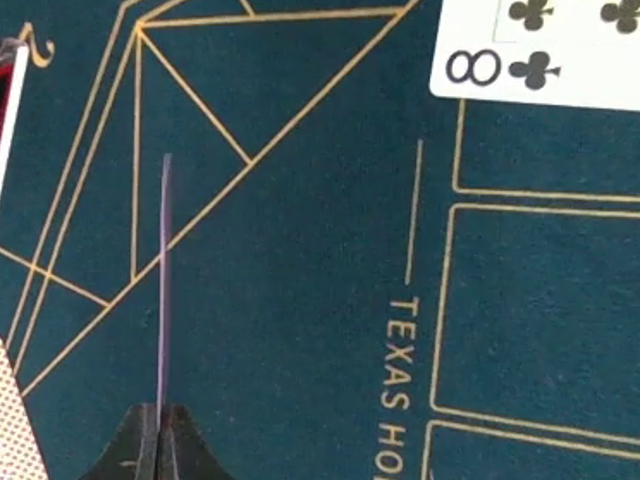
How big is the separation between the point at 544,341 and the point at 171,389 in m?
0.118

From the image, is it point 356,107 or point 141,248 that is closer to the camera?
point 356,107

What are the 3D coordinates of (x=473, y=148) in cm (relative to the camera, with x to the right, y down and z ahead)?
(4.0, -2.4, 21.6)

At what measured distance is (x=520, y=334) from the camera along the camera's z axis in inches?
8.48

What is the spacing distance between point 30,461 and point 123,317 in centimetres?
7.6

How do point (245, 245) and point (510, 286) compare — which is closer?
point (510, 286)

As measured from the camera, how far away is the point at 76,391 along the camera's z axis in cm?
25.9

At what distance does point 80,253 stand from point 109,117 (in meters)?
0.049

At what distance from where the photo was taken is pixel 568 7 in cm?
20.7

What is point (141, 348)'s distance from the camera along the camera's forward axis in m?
0.250

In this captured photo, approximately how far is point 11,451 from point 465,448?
0.172 metres

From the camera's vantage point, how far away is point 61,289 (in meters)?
0.258

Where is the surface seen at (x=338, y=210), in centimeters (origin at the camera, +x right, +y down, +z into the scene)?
(0.4, -0.8, 22.7)

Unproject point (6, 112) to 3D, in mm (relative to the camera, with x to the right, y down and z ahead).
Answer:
(-113, -47, 256)

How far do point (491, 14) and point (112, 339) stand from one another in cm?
15.5

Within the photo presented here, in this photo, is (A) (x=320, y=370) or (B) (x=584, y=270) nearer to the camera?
(B) (x=584, y=270)

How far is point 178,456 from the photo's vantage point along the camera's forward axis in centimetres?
10.5

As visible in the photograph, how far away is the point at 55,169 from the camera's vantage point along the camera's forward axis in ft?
0.835

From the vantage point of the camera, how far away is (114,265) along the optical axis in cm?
25.1

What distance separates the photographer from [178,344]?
246 mm

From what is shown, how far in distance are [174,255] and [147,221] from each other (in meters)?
0.015
